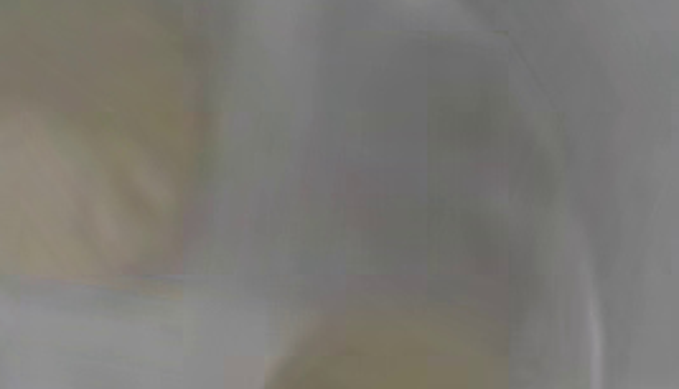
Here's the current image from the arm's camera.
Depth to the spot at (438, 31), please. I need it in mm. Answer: Roughly 253 millimeters
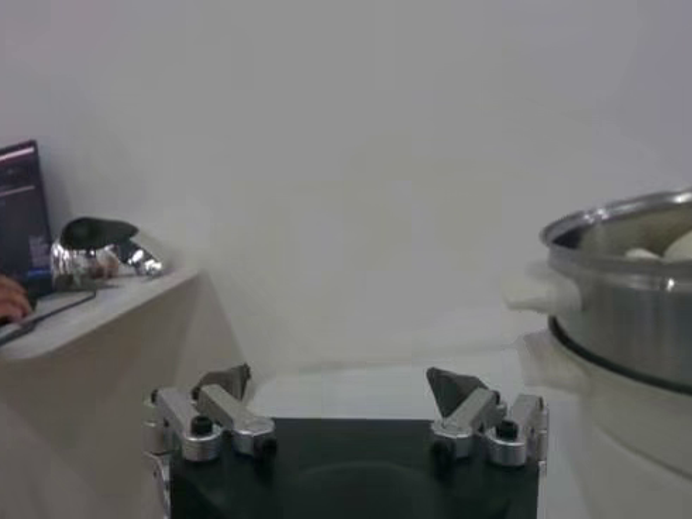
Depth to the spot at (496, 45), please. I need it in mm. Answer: Roughly 639 millimeters
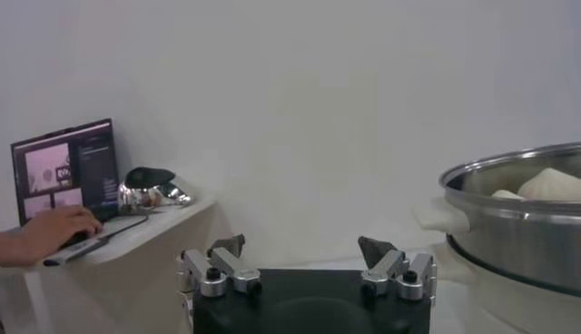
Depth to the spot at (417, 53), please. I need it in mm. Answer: Roughly 640 millimeters
